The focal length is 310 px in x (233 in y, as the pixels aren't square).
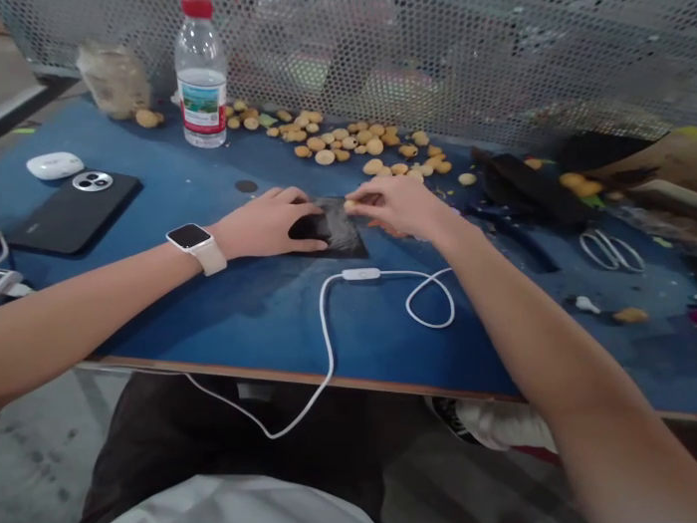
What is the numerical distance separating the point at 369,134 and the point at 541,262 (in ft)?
1.24

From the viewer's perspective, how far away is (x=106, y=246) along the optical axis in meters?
0.30

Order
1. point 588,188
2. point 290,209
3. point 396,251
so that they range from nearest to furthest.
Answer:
point 290,209
point 396,251
point 588,188

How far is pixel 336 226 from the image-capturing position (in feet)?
1.38

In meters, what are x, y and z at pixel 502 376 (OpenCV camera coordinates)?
(0.150, 0.153, 0.368)

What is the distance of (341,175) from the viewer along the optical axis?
19.38 inches

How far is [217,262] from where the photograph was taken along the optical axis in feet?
0.89

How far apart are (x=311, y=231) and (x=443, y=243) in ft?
0.50

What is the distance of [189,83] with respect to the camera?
13.23 inches

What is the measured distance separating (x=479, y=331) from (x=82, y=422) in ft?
3.68

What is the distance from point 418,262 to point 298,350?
8.38 inches

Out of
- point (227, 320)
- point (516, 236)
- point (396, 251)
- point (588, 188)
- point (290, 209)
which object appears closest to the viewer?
point (227, 320)

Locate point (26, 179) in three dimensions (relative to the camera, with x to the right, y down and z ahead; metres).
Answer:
(-0.407, -0.137, 0.310)

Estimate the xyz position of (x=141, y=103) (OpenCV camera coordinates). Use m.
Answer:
(-0.329, -0.337, 0.419)

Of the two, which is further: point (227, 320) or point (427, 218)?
point (427, 218)

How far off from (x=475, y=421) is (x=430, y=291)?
0.89 m

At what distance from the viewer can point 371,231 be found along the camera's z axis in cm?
43.4

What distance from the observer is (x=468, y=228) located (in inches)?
14.46

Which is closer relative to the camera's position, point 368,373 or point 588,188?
point 368,373

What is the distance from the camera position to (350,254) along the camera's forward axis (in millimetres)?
399

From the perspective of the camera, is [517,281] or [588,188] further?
[588,188]

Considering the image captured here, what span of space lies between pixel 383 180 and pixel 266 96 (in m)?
0.74

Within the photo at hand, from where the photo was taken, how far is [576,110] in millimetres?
826
